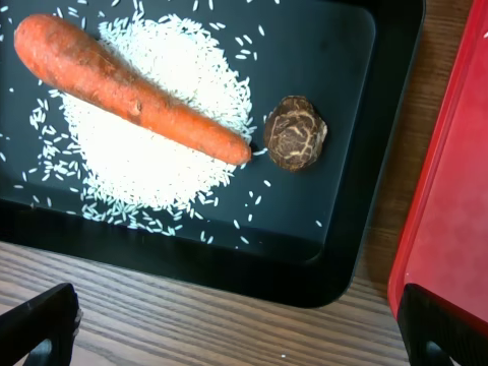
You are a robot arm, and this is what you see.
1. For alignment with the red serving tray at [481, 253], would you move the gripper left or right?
right
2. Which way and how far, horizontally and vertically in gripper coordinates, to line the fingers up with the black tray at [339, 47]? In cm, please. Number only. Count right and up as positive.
(5.9, 5.9)
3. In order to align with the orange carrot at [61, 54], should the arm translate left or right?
left
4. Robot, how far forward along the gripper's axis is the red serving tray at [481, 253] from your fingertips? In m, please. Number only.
0.101
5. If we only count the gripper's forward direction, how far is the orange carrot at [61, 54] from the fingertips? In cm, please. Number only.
11.7
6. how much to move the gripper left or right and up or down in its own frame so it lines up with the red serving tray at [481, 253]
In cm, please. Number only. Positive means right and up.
(15.7, -6.2)
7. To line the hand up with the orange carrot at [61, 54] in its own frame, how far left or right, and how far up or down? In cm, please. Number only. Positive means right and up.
(-9.6, 5.7)
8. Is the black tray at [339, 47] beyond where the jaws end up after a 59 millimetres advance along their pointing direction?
yep
